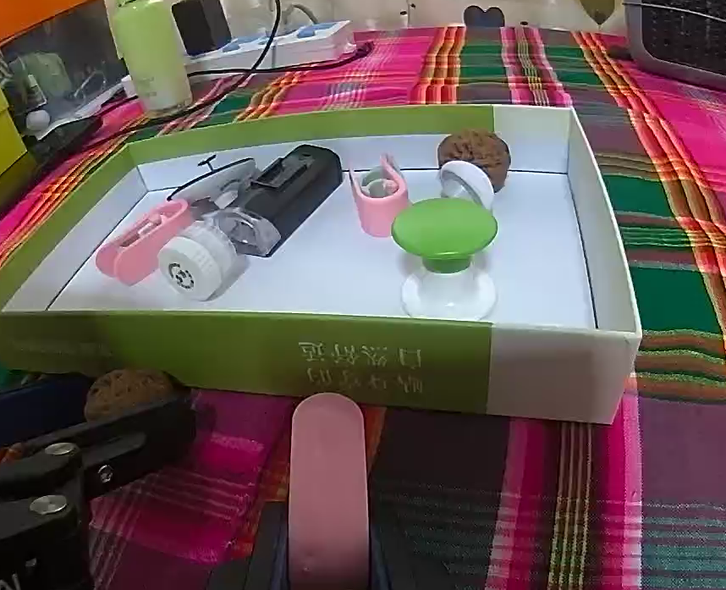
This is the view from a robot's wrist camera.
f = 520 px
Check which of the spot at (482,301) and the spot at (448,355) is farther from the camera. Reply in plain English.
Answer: Depth comparison of the spot at (482,301) and the spot at (448,355): the farther is the spot at (482,301).
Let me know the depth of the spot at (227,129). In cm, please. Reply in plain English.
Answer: From the lens, the spot at (227,129) is about 26 centimeters away.
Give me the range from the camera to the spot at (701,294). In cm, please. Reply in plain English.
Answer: In camera coordinates, the spot at (701,294) has a depth of 17 centimeters.
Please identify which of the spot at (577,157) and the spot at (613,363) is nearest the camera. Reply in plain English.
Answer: Comparing the spot at (577,157) with the spot at (613,363), the nearer to the camera is the spot at (613,363).
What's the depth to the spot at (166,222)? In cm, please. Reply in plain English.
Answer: The camera is separated from the spot at (166,222) by 23 centimeters.
